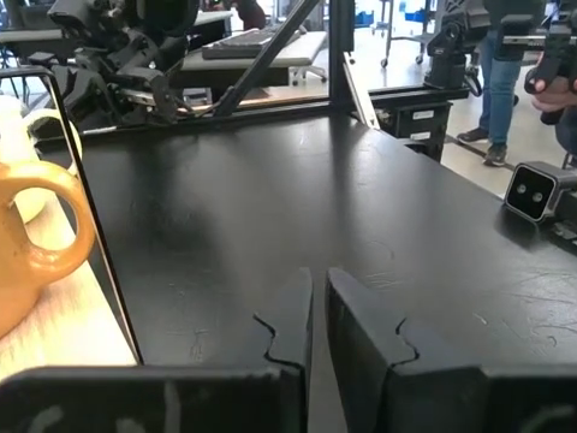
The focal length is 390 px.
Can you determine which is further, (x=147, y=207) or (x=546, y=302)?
(x=147, y=207)

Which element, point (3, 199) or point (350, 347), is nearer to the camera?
point (350, 347)

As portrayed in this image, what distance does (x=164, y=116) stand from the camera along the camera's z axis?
384 mm

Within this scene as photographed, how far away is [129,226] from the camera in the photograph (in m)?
0.38

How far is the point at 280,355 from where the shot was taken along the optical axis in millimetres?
60

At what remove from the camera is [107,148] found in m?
0.57

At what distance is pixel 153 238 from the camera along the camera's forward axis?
35.9 centimetres

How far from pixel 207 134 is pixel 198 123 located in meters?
0.04

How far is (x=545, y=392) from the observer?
0.117 feet

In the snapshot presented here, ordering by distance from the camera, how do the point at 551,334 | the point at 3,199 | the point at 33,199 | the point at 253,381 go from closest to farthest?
the point at 253,381, the point at 3,199, the point at 551,334, the point at 33,199

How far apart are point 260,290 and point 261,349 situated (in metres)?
0.23

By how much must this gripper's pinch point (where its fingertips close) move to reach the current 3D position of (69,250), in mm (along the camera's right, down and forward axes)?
(-137, 0, 115)

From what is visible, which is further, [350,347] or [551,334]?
[551,334]

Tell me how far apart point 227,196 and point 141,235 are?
103mm

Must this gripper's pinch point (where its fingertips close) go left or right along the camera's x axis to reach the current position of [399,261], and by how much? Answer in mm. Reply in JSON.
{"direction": "right", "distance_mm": 82}

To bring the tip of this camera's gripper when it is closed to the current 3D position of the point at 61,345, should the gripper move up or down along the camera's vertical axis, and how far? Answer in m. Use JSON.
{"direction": "down", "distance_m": 0.047}

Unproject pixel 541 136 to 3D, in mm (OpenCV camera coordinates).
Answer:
(1677, -531, 2591)

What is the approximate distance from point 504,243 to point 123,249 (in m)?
0.33

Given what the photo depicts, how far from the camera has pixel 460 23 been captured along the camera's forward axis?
27.96 inches

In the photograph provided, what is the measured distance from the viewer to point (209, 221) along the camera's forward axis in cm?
38.2

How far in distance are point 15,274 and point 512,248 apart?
1.175ft

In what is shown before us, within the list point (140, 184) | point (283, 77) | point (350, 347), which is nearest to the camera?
point (350, 347)

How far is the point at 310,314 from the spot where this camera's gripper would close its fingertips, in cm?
3.1

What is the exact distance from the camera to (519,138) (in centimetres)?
258.2

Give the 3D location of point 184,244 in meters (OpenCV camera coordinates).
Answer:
(-0.094, 0.026, 0.350)

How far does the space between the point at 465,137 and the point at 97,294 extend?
2.77m

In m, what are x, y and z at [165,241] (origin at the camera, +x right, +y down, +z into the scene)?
(-0.114, 0.023, 0.356)
